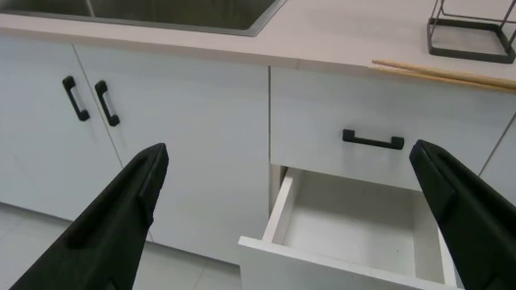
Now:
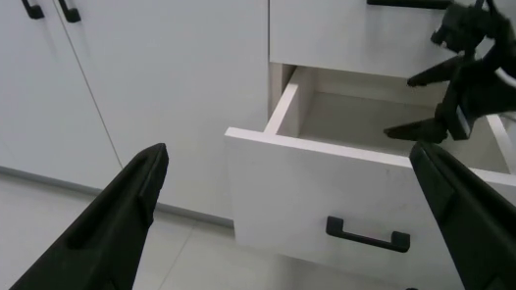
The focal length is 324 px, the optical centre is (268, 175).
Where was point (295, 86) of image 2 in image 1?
[291, 179]
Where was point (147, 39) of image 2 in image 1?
[173, 140]
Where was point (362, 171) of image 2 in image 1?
[336, 275]
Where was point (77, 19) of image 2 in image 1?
[117, 122]
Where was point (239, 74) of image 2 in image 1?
[247, 169]
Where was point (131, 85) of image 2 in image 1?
hidden
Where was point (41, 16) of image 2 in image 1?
[88, 117]
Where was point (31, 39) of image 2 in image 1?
[77, 130]
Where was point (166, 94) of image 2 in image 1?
[186, 176]
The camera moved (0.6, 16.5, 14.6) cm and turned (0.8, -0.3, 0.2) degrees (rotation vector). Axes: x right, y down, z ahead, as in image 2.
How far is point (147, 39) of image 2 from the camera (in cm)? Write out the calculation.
In image 1: (173, 140)
Lens distortion: small
With the camera's turn undone = (173, 140) rotated by (-0.8, 0.3, -0.2) degrees = (175, 145)
Disparity in y = 145 - 39 = 106 px
Pixels from centre = 145 - 175 = -30 px
Depth = (focal length * move down - pixels from centre * move ahead) / disparity = (324 * 16.5 - (-30) * 14.6) / 106 = (5346 - (-438)) / 106 = 5784 / 106 = 54.6 cm
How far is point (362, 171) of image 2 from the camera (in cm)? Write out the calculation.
In image 1: (336, 275)
Lens distortion: small
With the camera's turn undone = (336, 275) rotated by (-0.8, 0.3, -0.2) degrees = (338, 280)
Disparity in y = 280 - 171 = 109 px
Pixels from centre = 280 - 175 = 105 px
Depth = (focal length * move down - pixels from centre * move ahead) / disparity = (324 * 16.5 - 105 * 14.6) / 109 = (5346 - 1533) / 109 = 3813 / 109 = 35.0 cm
